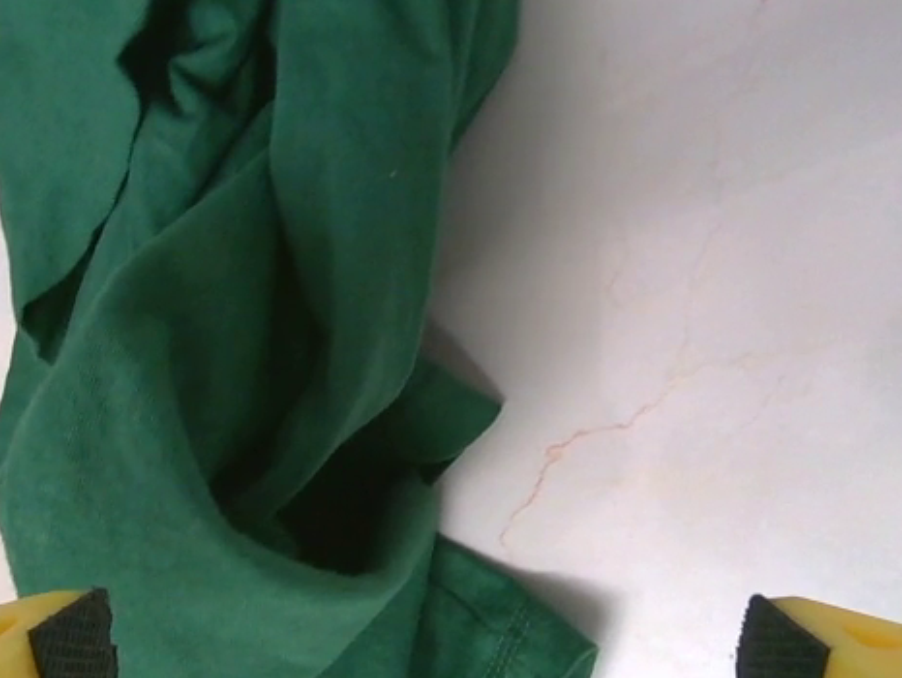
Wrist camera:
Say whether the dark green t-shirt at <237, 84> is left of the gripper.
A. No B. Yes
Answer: B. Yes
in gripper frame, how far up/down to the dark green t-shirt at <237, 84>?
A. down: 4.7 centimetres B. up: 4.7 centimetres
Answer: B. up: 4.7 centimetres
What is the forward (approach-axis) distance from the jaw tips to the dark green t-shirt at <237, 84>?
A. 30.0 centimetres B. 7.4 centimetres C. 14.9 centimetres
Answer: C. 14.9 centimetres
